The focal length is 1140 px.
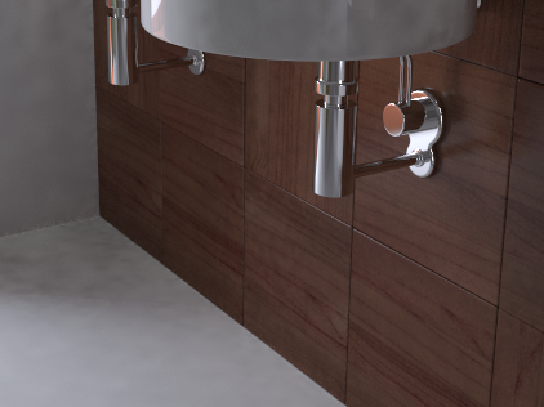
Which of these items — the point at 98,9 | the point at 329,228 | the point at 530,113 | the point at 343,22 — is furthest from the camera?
the point at 98,9

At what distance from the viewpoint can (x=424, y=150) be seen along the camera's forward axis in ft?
5.24

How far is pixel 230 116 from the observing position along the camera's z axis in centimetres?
205

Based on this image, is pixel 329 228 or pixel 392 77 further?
pixel 329 228

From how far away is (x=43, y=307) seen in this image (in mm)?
2217

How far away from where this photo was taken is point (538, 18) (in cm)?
139

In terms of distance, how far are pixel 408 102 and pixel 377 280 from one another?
13.1 inches

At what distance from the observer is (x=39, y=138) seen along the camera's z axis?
8.19 feet

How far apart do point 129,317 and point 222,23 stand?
41.3 inches

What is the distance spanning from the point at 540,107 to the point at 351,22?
0.31 meters

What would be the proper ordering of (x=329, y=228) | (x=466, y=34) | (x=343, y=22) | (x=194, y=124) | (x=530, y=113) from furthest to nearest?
(x=194, y=124) > (x=329, y=228) > (x=530, y=113) > (x=466, y=34) > (x=343, y=22)

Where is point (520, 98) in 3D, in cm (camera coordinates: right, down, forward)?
(31, -13, 144)

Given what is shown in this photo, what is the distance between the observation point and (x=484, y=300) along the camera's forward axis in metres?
1.58

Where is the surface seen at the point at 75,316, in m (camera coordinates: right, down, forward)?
(-0.38, 0.22, 2.19)

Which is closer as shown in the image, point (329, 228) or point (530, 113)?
point (530, 113)

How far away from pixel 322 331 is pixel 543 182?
0.60 metres

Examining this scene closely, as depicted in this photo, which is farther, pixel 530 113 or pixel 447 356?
pixel 447 356

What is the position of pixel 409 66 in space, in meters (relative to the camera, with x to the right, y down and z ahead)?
(0.18, -0.18, 1.54)

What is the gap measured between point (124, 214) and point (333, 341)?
2.54 ft

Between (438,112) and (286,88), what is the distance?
15.1 inches

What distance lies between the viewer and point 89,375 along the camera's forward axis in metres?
1.98

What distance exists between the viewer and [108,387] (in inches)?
76.8

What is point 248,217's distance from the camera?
6.78 ft
